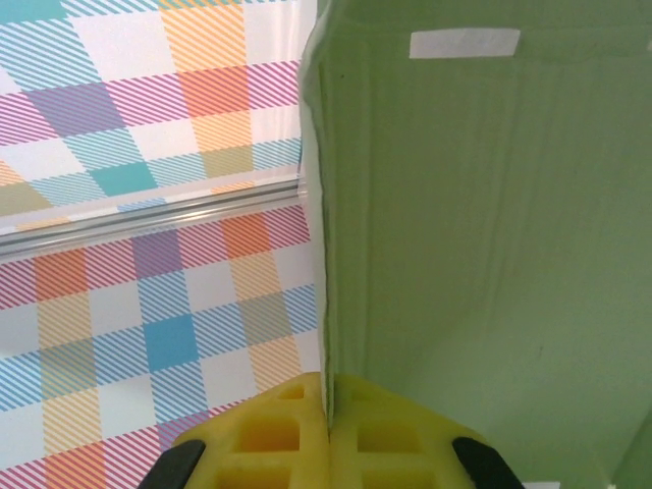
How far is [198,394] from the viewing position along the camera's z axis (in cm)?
69.9

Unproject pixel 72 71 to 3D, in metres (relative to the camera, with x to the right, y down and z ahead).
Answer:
(-0.286, -0.200, 0.456)

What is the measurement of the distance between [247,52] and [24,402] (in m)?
0.67

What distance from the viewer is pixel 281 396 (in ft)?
0.26

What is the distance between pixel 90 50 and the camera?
43.7 cm

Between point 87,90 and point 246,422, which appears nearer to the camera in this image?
point 246,422

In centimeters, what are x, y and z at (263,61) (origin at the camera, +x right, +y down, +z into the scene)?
(-7.5, -23.9, 51.6)

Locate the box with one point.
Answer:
[489,204]

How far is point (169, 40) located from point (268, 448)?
0.49 metres

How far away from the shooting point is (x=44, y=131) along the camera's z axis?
529 millimetres

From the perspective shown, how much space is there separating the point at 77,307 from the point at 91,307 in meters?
0.02

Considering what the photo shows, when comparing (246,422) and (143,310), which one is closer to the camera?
(246,422)

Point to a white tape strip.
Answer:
[464,42]

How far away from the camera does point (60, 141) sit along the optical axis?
553 mm

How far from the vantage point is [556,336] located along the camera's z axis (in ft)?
0.45

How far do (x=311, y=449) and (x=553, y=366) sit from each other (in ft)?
0.39

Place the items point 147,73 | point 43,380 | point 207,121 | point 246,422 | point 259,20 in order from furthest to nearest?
point 43,380 → point 207,121 → point 147,73 → point 259,20 → point 246,422

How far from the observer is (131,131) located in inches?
22.58

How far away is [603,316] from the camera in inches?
5.29
